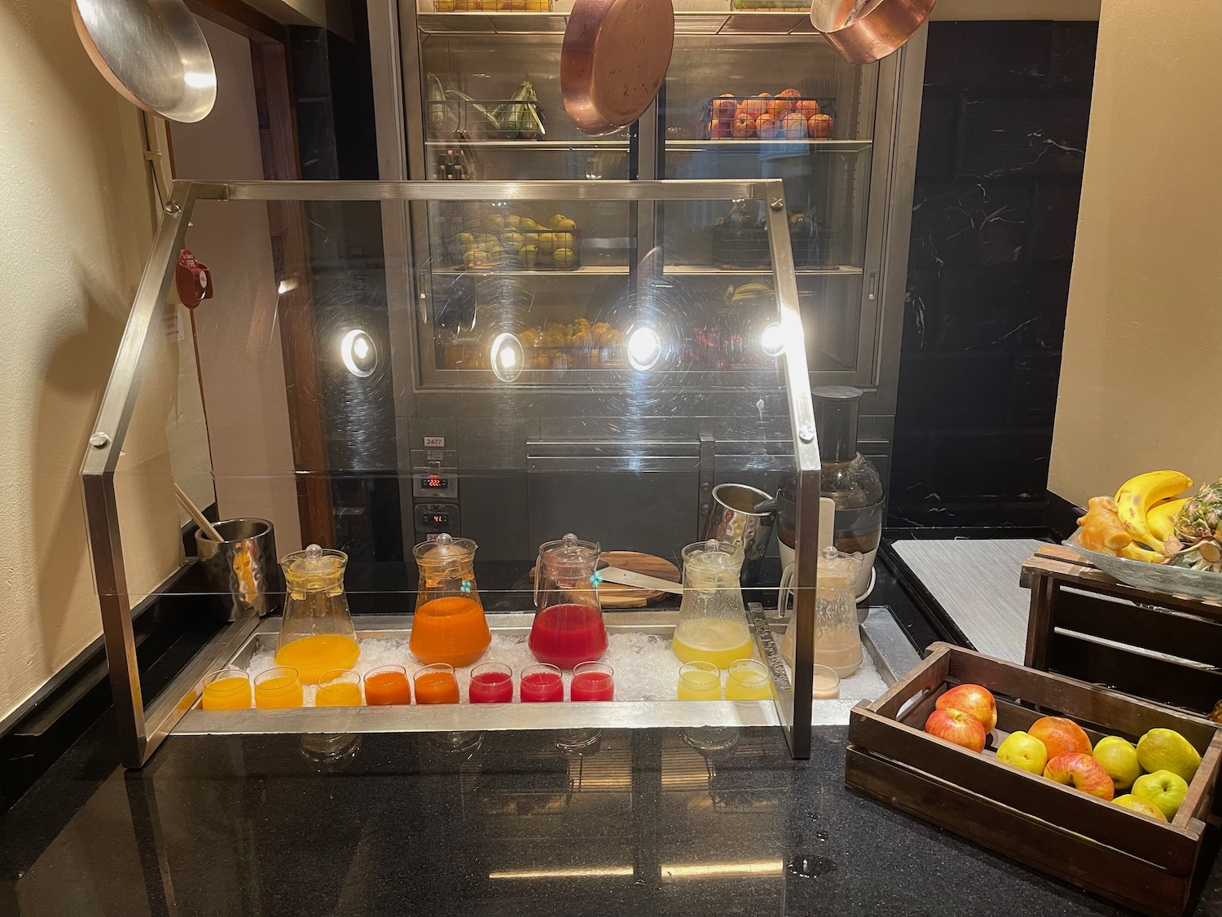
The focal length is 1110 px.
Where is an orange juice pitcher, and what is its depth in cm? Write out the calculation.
Location: (447, 604)
Edge pixels: (445, 533), (454, 667)
Size in the image = √((454 − 445)² + (667 − 533)²) = 134 px
Actual size ≈ 20.5 cm
Depth = focal length × actual size ÷ size in the image = 1110 × 20.5 ÷ 134 = 169.8 cm
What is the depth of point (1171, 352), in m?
1.879
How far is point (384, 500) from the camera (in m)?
1.675
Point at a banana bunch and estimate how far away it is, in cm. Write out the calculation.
Location: (1136, 518)
Edge pixels: (1087, 548), (1192, 481)
Size in the image = √((1192 − 1087)² + (548 − 481)²) = 125 px
Actual size ≈ 18.3 cm
Depth = focal length × actual size ÷ size in the image = 1110 × 18.3 ÷ 125 = 162.5 cm
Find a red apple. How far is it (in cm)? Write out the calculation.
Location: (1080, 774)
Edge pixels: (1048, 762), (1114, 789)
Size in the image = √((1114 − 1048)² + (789 − 762)²) = 71 px
Actual size ≈ 8.8 cm
Depth = focal length × actual size ÷ size in the image = 1110 × 8.8 ÷ 71 = 137.6 cm
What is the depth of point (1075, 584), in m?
1.591
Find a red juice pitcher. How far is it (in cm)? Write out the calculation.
Location: (567, 604)
Edge pixels: (567, 535), (567, 667)
Size in the image = 667 − 535 = 132 px
Actual size ≈ 20.5 cm
Depth = focal length × actual size ÷ size in the image = 1110 × 20.5 ÷ 132 = 172.4 cm
